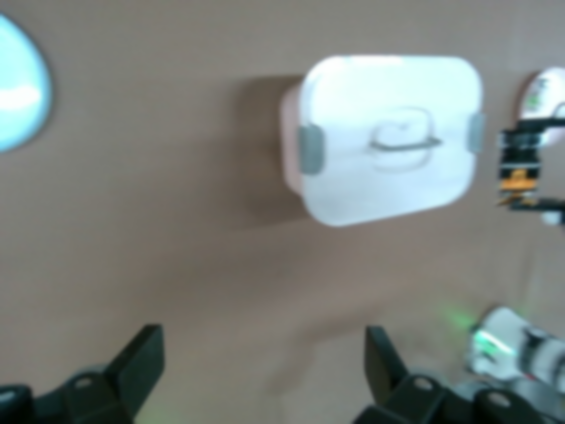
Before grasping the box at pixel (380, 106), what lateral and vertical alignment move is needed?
right by 148 millimetres, up by 191 millimetres
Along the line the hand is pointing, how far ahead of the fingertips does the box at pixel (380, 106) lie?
approx. 348 millimetres
